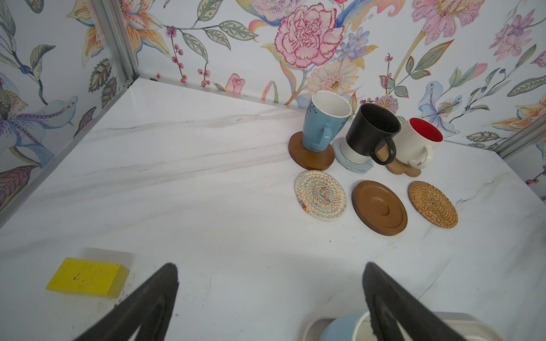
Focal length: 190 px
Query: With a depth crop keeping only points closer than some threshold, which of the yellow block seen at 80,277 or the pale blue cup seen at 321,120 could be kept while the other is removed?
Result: The yellow block.
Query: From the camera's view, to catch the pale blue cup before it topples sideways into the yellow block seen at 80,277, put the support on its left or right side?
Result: Left.
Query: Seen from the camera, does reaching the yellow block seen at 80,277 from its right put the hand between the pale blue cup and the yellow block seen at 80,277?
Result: Yes.
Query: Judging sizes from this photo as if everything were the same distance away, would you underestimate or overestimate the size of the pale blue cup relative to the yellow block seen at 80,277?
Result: Underestimate.
